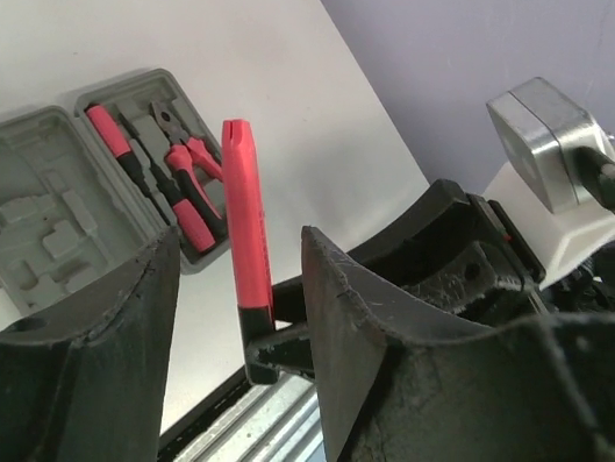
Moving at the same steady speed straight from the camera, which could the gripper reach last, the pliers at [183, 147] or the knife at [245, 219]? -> the pliers
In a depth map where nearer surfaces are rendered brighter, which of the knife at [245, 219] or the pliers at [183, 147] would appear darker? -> the pliers
